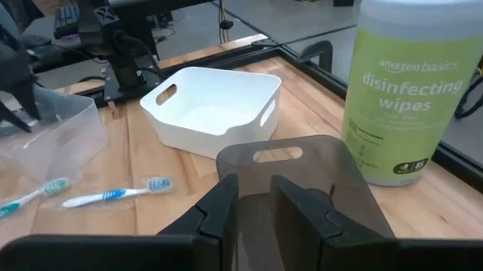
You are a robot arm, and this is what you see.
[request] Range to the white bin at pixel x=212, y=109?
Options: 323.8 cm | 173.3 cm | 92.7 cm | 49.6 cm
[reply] 49.6 cm
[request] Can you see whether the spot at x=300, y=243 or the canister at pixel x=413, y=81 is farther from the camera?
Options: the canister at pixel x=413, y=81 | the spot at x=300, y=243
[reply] the canister at pixel x=413, y=81
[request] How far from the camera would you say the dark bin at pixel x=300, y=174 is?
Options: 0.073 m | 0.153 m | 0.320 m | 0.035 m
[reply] 0.320 m
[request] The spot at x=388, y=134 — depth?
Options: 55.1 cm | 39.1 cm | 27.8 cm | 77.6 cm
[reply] 27.8 cm
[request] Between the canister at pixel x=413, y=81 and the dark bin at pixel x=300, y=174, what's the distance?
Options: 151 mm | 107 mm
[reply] 151 mm
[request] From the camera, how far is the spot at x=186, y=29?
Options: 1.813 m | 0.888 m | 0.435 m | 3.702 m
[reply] 3.702 m
